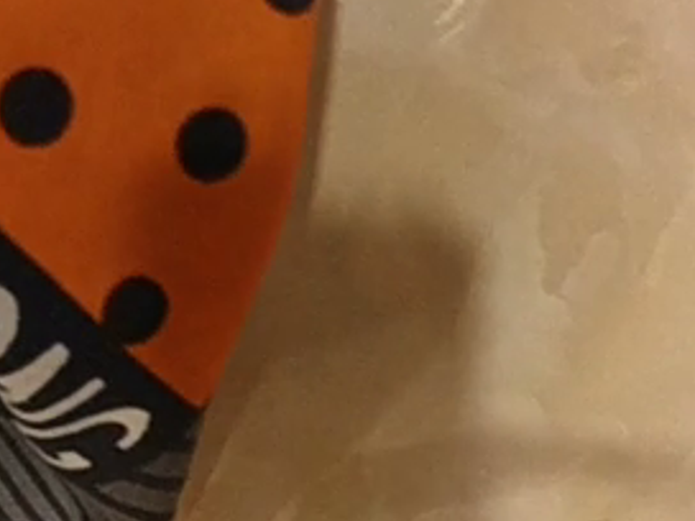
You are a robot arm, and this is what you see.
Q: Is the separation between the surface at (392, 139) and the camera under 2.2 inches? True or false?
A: False.
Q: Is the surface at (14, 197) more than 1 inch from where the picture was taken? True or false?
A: True.
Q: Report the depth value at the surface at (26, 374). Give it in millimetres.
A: That's 75 millimetres.
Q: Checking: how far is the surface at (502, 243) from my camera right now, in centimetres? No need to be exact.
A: 12 centimetres.
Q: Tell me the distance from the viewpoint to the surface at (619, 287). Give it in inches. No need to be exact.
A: The camera is 5 inches from the surface at (619, 287).
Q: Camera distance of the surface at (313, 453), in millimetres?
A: Approximately 124 millimetres.
